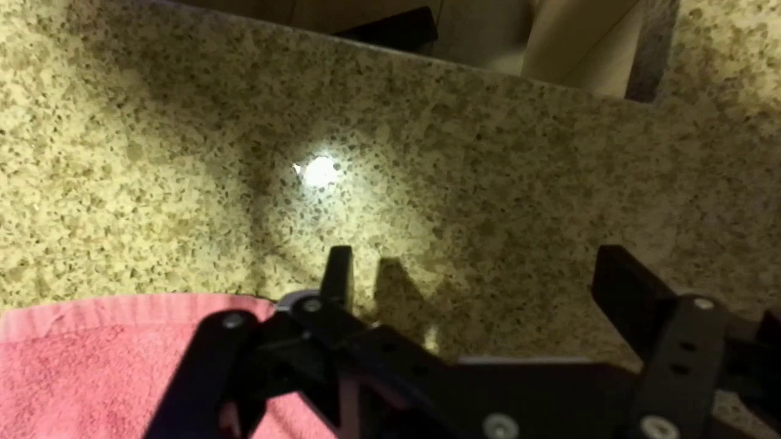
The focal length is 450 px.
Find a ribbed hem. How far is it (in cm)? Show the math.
Pixel: (172, 308)
Opposite edges: (134, 295), (136, 324)
Span in the image = √((136 - 134)² + (324 - 295)²) = 29 px
Physical span ≈ 1.3 cm
Distance = focal length · physical span / span in the image = 450 · 1.3 / 29 = 20.2 cm
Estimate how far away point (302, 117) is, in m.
0.20
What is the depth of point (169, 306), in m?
0.19
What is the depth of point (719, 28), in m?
0.19
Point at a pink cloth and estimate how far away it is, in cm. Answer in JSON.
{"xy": [90, 351], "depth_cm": 19.6}
